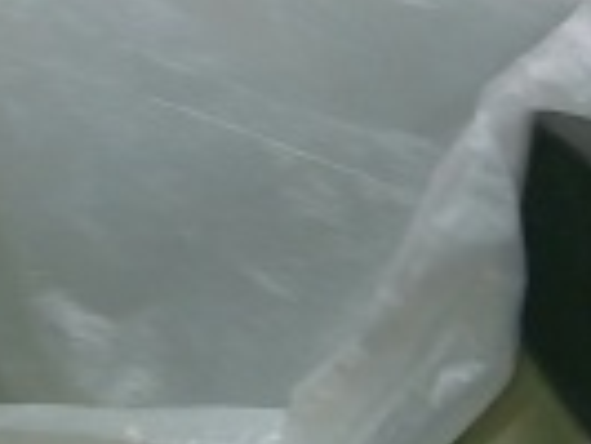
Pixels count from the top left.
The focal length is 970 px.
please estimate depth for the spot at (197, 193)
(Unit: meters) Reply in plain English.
Looks like 0.147 m.
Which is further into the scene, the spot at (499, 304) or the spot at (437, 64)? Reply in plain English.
It would be the spot at (437, 64).
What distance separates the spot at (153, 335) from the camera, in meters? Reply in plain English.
0.150 m or so.
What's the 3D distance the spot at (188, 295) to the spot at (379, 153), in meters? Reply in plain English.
They're about 0.036 m apart.
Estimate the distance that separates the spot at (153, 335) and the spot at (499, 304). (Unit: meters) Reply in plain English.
Estimated: 0.061 m.
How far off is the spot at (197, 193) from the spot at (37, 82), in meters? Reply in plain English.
Best guess: 0.032 m.
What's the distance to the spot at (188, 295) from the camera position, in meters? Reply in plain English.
0.149 m, roughly.
